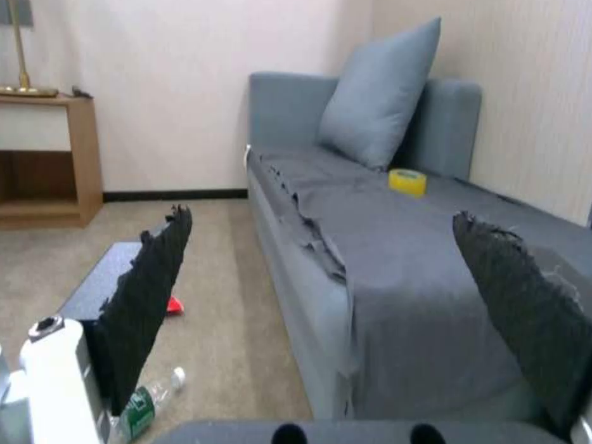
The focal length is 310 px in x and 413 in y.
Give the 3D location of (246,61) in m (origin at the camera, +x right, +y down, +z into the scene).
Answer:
(-0.290, -0.701, 1.802)

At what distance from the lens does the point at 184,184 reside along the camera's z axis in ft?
6.12

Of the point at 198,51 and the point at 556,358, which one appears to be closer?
the point at 556,358

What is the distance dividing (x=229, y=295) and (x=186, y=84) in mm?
1090

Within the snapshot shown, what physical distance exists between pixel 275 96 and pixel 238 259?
0.78 metres

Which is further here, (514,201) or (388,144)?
(388,144)

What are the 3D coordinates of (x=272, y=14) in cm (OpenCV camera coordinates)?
(-13.3, -89.8, 177.6)

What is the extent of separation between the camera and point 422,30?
1197mm

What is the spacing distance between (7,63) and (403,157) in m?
1.94

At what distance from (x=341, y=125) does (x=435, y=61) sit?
47.7 cm

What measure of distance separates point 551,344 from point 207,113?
1.90m

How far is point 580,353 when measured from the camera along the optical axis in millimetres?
73

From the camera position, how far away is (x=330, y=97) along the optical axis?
1796 mm

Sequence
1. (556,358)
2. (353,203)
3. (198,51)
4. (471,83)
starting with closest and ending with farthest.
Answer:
(556,358)
(353,203)
(471,83)
(198,51)

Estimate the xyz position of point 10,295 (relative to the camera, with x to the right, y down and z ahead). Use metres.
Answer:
(-0.933, 0.179, 1.002)

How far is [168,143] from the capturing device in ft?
5.88

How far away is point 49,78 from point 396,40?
5.629 feet

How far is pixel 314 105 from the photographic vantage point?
1778 mm

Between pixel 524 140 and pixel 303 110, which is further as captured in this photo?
pixel 303 110

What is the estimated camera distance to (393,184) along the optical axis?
1027 mm

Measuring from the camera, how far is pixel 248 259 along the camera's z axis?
4.338 feet

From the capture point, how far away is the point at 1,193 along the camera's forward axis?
146.4 centimetres

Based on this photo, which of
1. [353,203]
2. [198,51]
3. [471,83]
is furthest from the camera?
[198,51]
